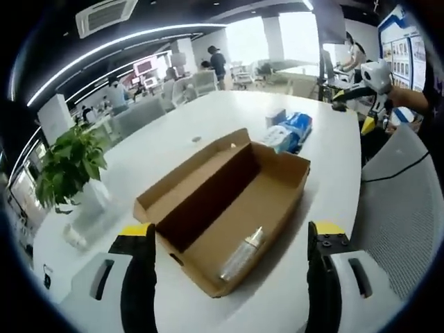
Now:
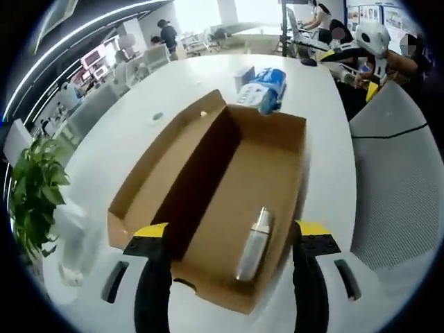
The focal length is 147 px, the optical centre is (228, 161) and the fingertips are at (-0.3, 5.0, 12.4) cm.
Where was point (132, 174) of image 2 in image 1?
[163, 179]
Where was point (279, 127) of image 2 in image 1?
[287, 166]
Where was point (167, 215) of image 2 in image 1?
[177, 218]
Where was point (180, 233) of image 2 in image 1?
[187, 233]
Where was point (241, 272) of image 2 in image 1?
[226, 272]
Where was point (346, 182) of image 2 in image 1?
[343, 220]
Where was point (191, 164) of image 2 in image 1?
[208, 183]
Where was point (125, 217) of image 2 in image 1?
[148, 210]
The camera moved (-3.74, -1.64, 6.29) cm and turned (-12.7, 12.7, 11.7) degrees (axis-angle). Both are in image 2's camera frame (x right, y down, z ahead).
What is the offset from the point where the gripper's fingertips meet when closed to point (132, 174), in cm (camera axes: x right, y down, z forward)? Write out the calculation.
Same point in image 1: (163, 179)
Lens distortion: too large to triangulate
Depth by eye ≈ 26.6 cm
Right of the camera ≈ -20.6 cm
Down from the camera ≈ 2.9 cm
Offset = (right, down, depth) − fingertips = (-20.6, 2.9, 26.6) − (-0.3, 5.0, 12.4) = (-20.3, -2.1, 14.2) cm
Would closing now pinch that exact spot? no
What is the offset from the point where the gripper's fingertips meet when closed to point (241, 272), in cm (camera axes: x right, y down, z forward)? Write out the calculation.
Same point in image 1: (226, 272)
Lens distortion: noticeable, but triangulation still works here
With the camera's turn undone = (226, 272) rotated by (12.7, -12.7, -11.7) degrees = (212, 230)
Disparity in y = 230 − 272 = -42 px
Pixels from centre = 230 − 161 = 69 px
Depth = (focal length × move down − pixels from centre × move ahead) ÷ disparity = (147 × (-1.64) − 69 × 6.29) ÷ (-42) = (-241.08 − 434.01) ÷ (-42) = -675.09 ÷ (-42) = 16.1 cm
Right of the camera ≈ 1.9 cm
Down from the camera ≈ 15.6 cm
Offset = (right, down, depth) − fingertips = (1.9, 15.6, 16.1) − (-0.3, 5.0, 12.4) = (2.2, 10.6, 3.7) cm
Would closing now pinch that exact spot? no
